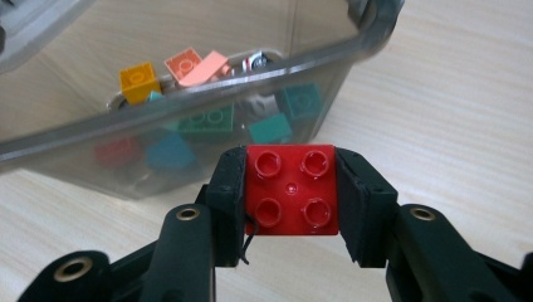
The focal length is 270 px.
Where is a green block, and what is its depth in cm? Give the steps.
Location: (270, 130)
Edges: (252, 139), (290, 125)
Size in the image = √((290 − 252)² + (139 − 125)²) = 40 px
Actual size ≈ 3.0 cm
Distance from the camera = focal length × actual size / size in the image = 270 × 3.0 / 40 = 20.2 cm
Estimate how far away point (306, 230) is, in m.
0.090
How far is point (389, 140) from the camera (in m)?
0.252
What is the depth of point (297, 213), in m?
0.091
